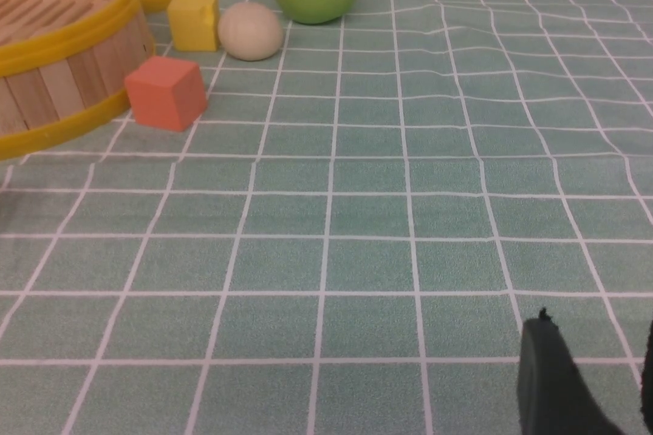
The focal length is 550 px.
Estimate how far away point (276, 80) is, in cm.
43.0
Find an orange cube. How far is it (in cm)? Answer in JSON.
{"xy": [164, 85], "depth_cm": 35.7}
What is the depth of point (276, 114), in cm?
39.1
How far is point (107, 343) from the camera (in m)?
0.250
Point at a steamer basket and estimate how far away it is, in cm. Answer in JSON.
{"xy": [67, 44], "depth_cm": 34.4}
